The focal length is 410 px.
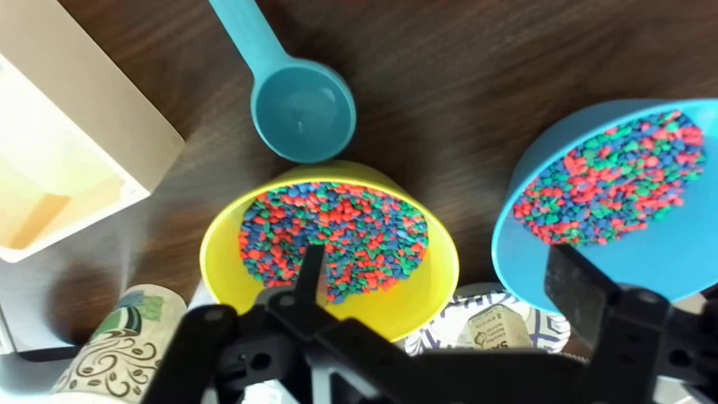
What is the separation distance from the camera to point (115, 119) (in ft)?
0.788

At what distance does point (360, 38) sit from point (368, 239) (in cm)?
14.6

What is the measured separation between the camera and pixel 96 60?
24.3 centimetres

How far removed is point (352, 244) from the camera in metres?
0.320

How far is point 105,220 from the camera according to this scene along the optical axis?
1.122ft

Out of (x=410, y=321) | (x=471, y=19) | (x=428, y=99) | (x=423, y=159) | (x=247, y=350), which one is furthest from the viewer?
(x=410, y=321)

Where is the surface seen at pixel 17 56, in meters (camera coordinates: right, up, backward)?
(-0.167, 0.072, -0.199)

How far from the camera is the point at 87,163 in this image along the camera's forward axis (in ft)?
0.990

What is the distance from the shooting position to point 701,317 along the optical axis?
11.2cm

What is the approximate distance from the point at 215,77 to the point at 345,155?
0.100 meters

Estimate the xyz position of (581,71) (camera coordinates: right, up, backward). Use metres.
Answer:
(0.136, 0.083, -0.255)

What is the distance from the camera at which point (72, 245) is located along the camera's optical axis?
363mm

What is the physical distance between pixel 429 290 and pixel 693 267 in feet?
0.596

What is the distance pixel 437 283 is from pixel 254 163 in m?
0.161

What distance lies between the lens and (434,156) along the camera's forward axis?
11.66 inches

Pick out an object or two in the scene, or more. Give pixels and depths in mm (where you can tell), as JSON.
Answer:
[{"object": "blue ladle", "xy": [305, 113], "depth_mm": 260}, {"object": "yellow bowl", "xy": [371, 316]}, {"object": "blue bowl", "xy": [673, 255], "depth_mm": 295}]

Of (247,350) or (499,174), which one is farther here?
(499,174)

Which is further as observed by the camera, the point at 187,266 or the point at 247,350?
the point at 187,266
